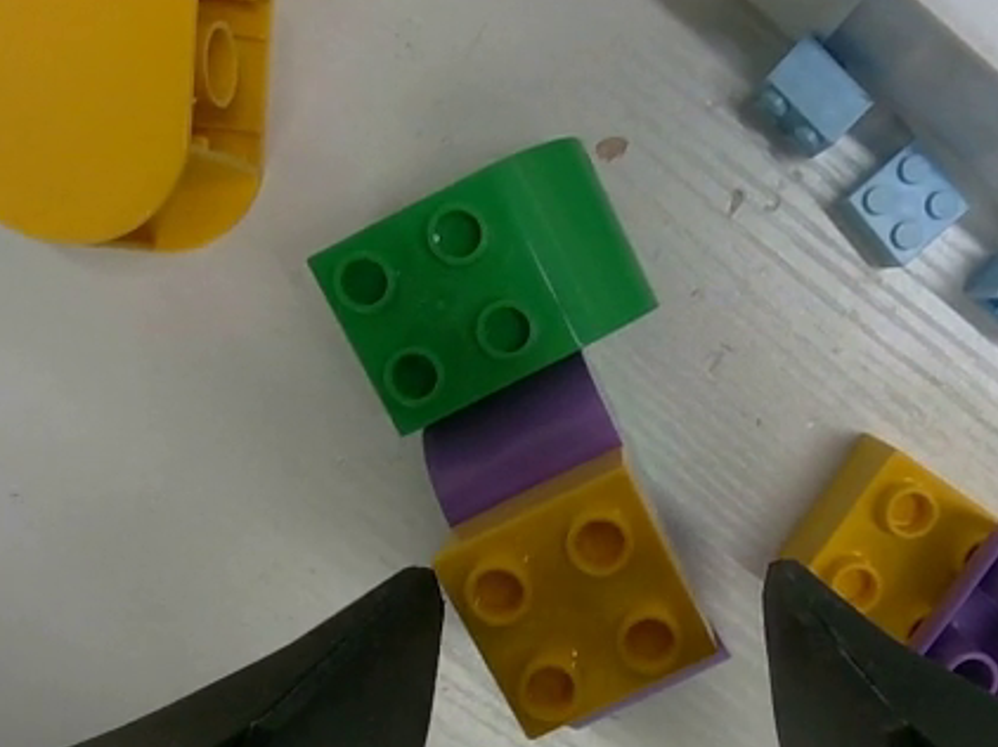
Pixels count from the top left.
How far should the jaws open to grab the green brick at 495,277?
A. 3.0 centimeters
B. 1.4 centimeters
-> A. 3.0 centimeters
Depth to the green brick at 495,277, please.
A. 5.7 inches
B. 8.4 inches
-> A. 5.7 inches
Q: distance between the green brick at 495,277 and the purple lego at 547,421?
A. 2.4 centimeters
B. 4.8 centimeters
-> A. 2.4 centimeters
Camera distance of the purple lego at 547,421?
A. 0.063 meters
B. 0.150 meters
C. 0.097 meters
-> B. 0.150 meters
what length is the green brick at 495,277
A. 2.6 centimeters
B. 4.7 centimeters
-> B. 4.7 centimeters
